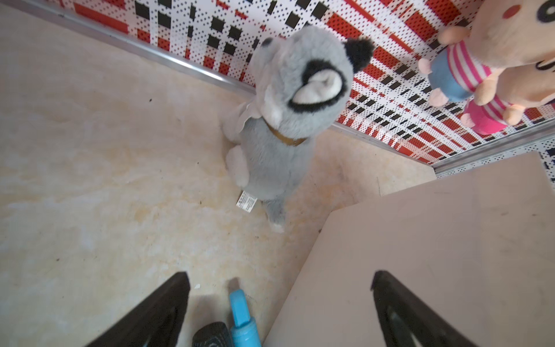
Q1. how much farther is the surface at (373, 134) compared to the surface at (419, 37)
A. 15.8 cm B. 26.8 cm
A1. B

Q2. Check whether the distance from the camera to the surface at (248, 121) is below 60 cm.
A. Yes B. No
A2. A

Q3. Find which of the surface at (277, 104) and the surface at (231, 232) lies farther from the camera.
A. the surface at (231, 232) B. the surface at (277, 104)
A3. A

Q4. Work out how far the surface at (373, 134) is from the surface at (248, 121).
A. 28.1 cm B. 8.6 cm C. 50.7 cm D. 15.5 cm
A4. C

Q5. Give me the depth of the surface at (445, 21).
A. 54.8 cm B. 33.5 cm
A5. B

